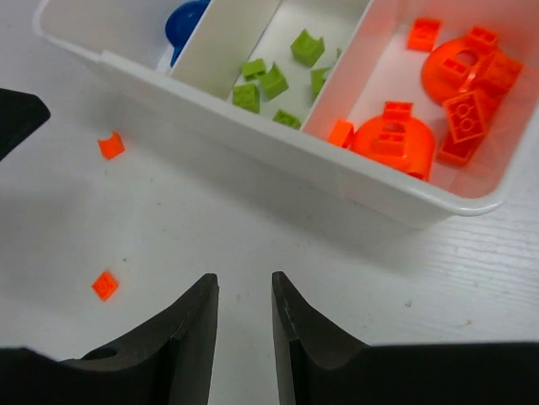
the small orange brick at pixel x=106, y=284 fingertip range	17cm
